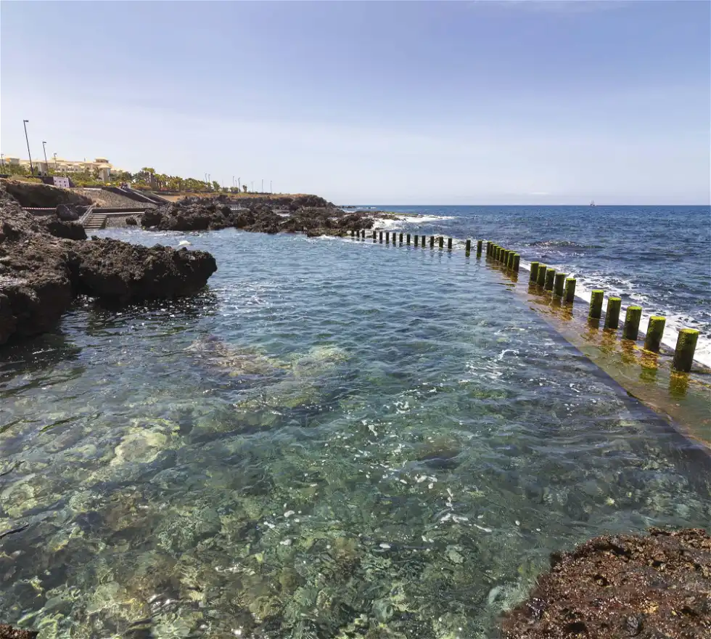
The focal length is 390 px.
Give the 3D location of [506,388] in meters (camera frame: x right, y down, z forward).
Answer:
(3.85, 1.76, 10.00)

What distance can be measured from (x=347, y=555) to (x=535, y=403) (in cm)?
600

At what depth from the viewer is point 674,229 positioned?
69.6 m

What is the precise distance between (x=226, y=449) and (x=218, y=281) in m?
17.8

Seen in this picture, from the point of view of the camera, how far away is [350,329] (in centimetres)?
1492

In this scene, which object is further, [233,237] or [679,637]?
[233,237]

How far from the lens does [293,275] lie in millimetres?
26078

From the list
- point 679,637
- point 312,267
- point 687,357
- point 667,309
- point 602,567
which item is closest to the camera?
point 679,637

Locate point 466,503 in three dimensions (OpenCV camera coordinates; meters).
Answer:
(1.75, 2.91, 6.21)

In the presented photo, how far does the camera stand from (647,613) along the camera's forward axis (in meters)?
3.45

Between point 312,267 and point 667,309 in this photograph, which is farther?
point 312,267

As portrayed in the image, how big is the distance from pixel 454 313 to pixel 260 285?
1143 cm

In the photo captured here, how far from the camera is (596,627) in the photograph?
3484 millimetres

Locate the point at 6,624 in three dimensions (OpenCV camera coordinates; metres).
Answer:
(-3.58, 3.13, 4.04)

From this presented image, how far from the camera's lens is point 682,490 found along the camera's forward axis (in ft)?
20.9

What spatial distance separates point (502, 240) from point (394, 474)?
47.8 meters

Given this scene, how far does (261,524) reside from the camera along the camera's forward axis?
19.2ft

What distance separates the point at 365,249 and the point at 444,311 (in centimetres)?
2466

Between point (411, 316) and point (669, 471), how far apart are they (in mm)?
10718

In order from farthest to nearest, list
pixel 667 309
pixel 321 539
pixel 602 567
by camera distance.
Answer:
pixel 667 309
pixel 321 539
pixel 602 567

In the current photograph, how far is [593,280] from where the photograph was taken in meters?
24.5

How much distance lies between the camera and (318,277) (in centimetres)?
2536

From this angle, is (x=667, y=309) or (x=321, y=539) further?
(x=667, y=309)
